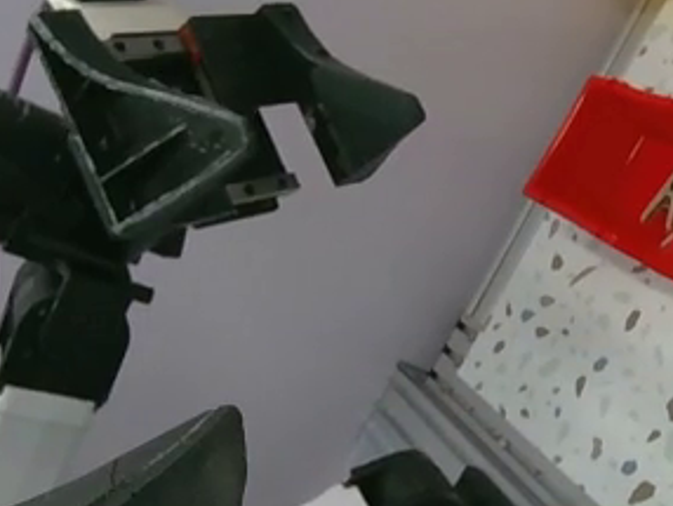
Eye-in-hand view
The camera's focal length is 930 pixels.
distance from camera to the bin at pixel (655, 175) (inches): 30.0
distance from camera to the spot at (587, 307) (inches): 31.0
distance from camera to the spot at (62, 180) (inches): 19.4
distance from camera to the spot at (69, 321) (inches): 20.7
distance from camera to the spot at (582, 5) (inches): 36.7
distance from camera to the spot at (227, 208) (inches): 17.3
